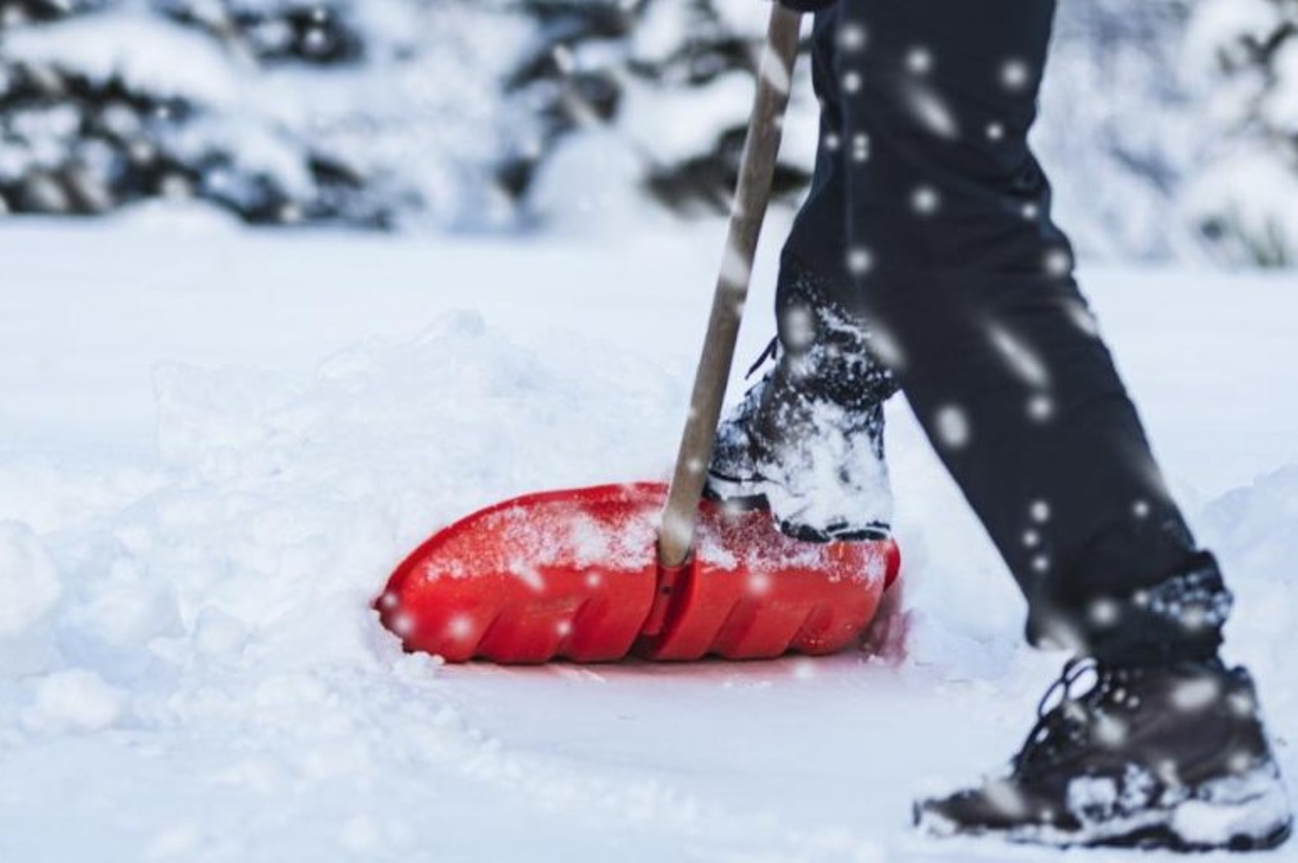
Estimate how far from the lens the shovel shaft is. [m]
2.47 metres

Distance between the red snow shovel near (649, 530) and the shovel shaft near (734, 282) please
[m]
0.27 metres

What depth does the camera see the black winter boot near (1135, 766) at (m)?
2.07 metres

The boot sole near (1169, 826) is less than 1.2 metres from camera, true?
nope

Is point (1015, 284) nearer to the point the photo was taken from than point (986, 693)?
yep

